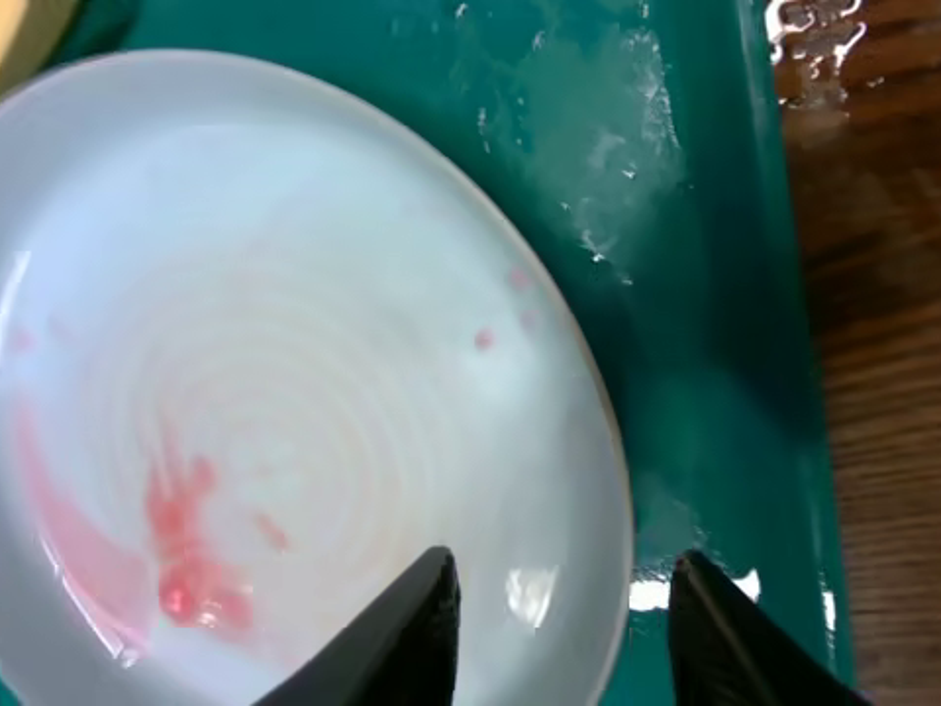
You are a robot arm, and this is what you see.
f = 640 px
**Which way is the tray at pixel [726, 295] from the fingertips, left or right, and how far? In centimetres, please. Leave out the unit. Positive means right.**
3.3

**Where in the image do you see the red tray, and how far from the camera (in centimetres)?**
red tray not visible

